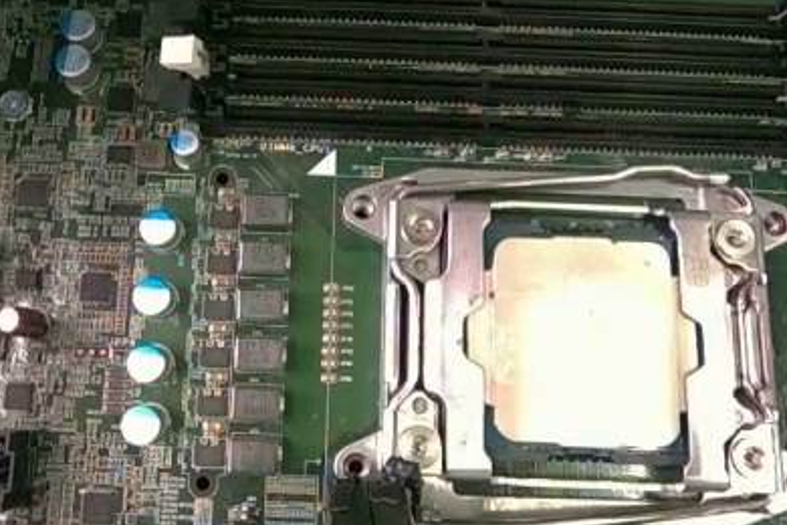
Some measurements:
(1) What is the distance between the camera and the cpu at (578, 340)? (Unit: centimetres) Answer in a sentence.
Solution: The distance from the camera to the cpu at (578, 340) is 16.9 cm.
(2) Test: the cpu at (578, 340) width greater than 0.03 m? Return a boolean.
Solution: True
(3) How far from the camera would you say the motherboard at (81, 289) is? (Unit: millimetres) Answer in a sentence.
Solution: The motherboard at (81, 289) is at a depth of 178 mm.
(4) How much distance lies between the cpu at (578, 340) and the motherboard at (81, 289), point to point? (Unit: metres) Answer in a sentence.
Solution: The actual distance between the cpu at (578, 340) and the motherboard at (81, 289) is close to 0.108 m.
